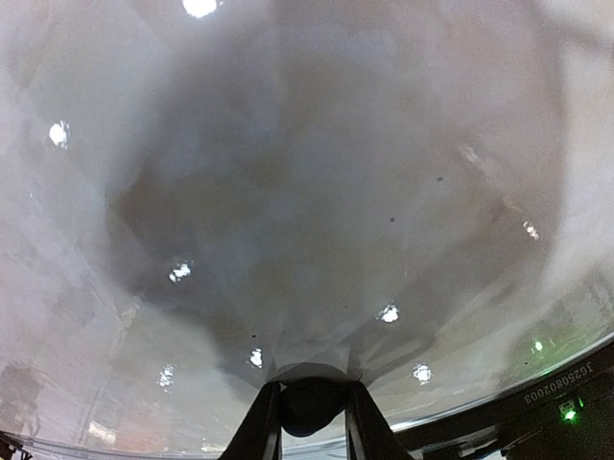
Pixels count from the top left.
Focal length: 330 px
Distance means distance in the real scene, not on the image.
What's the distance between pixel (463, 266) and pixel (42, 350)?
My estimate is 139 millimetres.
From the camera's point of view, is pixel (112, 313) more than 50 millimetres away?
Yes
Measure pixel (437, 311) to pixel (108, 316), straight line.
Around 82 millimetres.
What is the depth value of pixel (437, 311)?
About 70 millimetres from the camera.
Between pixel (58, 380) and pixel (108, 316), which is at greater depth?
My answer is pixel (58, 380).
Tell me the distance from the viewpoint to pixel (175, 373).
87 millimetres.
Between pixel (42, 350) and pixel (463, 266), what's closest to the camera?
Pixel (463, 266) is in front.
